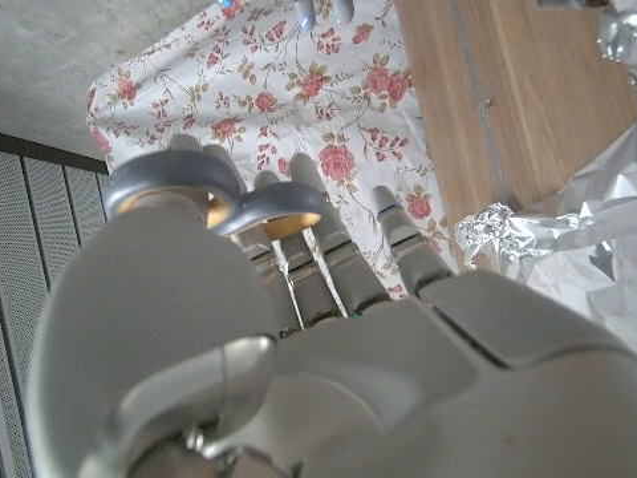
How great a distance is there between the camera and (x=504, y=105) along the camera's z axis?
1.219ft

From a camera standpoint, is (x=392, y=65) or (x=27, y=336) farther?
(x=27, y=336)

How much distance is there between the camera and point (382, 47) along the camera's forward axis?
718 millimetres

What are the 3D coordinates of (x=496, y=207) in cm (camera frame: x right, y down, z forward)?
(21.3, -3.4, 39.3)

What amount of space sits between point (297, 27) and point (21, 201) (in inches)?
52.17

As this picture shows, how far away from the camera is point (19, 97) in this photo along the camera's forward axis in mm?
971

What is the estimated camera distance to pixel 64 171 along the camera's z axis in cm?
135.6

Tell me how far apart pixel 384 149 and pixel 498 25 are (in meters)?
0.368

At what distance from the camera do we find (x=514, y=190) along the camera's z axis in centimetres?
39.5

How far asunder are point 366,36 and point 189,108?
49.2cm

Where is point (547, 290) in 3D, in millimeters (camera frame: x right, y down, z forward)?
(235, 50, 342)

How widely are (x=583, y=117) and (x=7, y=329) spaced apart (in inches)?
63.51

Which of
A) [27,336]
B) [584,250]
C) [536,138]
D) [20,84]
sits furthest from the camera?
[27,336]

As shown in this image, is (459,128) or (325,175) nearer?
(459,128)

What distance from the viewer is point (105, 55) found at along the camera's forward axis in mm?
932

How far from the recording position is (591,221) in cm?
26.6

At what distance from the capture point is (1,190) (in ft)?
3.494

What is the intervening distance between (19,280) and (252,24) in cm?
126.5

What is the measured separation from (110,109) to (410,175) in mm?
876

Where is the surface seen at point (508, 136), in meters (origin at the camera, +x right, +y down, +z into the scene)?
(0.217, -0.109, 0.378)

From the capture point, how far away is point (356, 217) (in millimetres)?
726

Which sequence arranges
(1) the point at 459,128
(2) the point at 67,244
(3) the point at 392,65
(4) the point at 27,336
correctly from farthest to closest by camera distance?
(2) the point at 67,244 → (4) the point at 27,336 → (3) the point at 392,65 → (1) the point at 459,128

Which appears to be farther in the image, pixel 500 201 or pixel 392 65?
pixel 392 65
